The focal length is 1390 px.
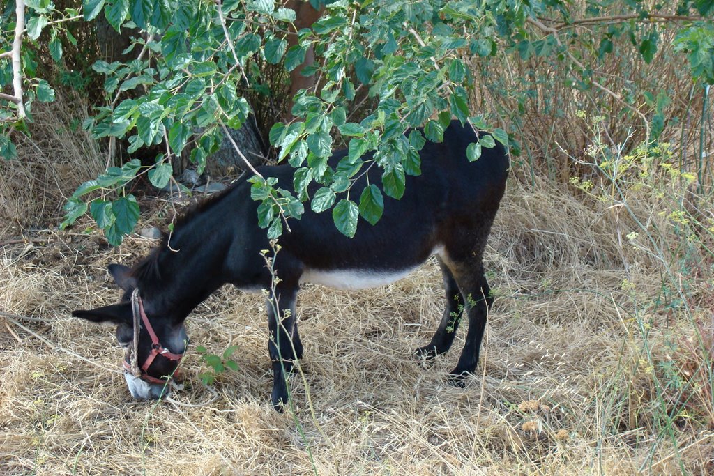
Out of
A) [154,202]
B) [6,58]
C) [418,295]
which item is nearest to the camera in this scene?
[6,58]

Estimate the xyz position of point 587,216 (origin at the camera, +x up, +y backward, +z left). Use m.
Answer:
(0.15, -9.98, -1.65)

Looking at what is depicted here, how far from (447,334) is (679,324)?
5.20ft

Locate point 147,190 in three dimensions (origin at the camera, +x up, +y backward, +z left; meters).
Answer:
(0.39, -11.41, 1.72)

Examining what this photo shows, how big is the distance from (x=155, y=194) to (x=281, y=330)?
4.17 m

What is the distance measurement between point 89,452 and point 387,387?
1715mm

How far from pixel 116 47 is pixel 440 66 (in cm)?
547

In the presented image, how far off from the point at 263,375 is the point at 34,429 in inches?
54.6

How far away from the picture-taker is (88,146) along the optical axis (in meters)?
11.2

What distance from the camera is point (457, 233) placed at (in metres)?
7.32

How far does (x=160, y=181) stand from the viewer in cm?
473

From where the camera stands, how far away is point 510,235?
1030 cm

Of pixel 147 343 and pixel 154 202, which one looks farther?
pixel 154 202

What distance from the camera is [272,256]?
682 cm

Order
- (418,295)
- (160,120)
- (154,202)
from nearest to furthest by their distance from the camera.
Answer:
(160,120) → (418,295) → (154,202)

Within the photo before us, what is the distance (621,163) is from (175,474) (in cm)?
284

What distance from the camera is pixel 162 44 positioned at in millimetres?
5352

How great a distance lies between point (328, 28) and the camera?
4.99 meters

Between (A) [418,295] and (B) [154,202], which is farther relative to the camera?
(B) [154,202]

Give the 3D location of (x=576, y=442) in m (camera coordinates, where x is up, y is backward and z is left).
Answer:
(-0.90, -6.11, -0.97)

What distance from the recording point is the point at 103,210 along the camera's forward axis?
15.5 ft

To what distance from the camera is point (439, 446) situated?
6.34 metres

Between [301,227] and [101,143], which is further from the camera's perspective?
[101,143]
